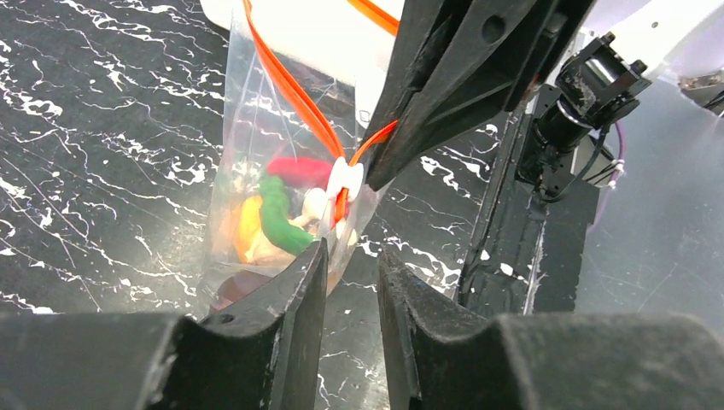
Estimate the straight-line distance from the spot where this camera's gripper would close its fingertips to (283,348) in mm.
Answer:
69

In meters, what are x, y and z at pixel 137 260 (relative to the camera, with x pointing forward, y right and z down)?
(0.363, -0.216, 0.051)

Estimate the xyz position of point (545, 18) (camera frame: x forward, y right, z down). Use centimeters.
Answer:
(13.6, 7.1, -7.1)

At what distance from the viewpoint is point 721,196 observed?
1.737 feet

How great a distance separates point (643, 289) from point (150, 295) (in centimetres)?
54.8

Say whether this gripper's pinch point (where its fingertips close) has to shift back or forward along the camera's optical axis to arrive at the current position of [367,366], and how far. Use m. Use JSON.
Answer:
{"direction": "forward", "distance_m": 0.202}

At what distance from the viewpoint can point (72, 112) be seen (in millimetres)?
427

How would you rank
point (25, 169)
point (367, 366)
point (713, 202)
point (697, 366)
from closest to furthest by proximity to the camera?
point (697, 366), point (367, 366), point (25, 169), point (713, 202)

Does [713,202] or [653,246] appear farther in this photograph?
[713,202]

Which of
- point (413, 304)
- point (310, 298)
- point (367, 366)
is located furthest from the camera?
point (367, 366)

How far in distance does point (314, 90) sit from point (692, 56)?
0.638 m

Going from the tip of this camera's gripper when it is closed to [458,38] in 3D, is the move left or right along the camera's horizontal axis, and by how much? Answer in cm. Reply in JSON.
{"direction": "right", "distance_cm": 3.9}

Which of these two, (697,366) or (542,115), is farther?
(542,115)

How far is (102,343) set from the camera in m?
0.033

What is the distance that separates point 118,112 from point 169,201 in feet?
0.465

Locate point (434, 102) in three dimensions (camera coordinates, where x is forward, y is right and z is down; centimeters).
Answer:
(14.5, 3.1, -4.2)

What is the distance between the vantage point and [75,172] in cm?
39.4

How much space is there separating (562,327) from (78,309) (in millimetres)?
415

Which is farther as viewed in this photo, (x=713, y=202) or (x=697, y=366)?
(x=713, y=202)

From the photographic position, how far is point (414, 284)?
102 millimetres

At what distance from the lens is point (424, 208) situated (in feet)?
1.446

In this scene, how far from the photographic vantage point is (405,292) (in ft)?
0.314

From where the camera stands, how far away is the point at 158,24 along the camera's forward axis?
51.1 centimetres

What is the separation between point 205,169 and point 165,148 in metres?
0.055

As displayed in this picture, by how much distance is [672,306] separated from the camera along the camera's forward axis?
433 mm

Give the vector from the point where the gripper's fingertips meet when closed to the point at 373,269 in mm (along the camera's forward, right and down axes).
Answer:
(247, 21, 47)

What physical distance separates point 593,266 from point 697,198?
0.761ft
